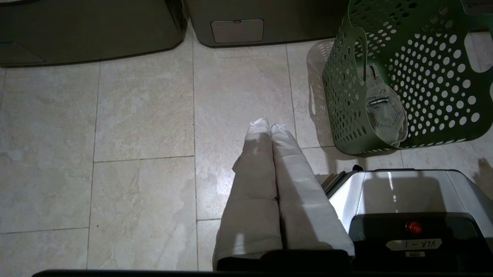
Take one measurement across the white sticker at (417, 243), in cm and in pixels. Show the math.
Real size: about 11.5 cm
Opposite edges: (386, 245), (441, 243)
Apparent size = sqrt((441 - 386)^2 + (245 - 243)^2) = 55 px
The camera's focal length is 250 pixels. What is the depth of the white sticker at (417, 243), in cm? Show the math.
Distance from the camera = focal length * real size / apparent size = 250 * 11.5 / 55 = 52.3 cm
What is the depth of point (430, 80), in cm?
65.3
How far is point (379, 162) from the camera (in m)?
0.79
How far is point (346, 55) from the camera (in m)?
0.58
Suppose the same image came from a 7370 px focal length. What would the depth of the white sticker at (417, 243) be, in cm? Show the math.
Distance from the camera = focal length * real size / apparent size = 7370 * 11.5 / 55 = 1541.0 cm
